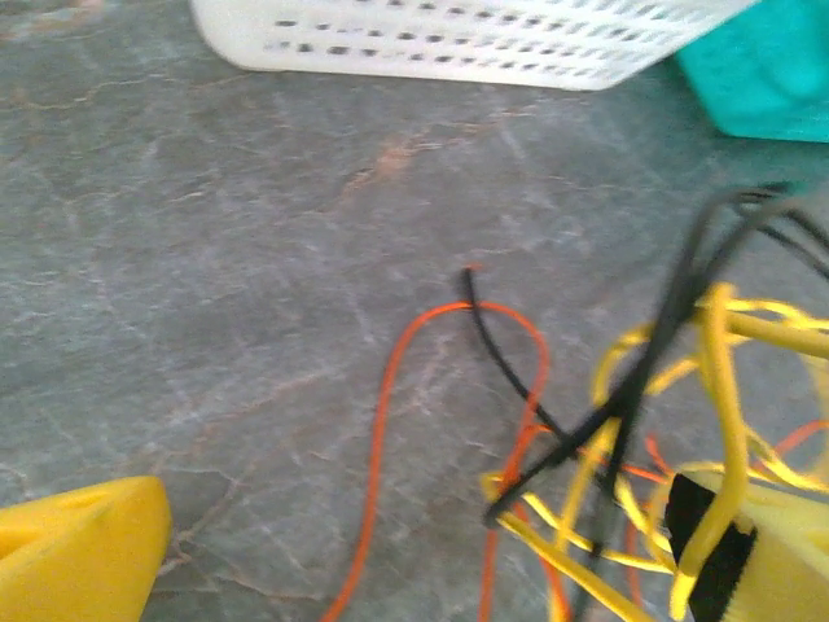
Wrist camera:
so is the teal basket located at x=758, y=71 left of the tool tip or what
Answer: no
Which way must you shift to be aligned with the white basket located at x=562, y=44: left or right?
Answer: right
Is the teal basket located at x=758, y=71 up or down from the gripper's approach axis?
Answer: up
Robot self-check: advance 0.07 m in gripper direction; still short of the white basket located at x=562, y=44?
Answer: yes
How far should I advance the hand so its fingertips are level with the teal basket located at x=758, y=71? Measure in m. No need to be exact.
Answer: 0.21 m
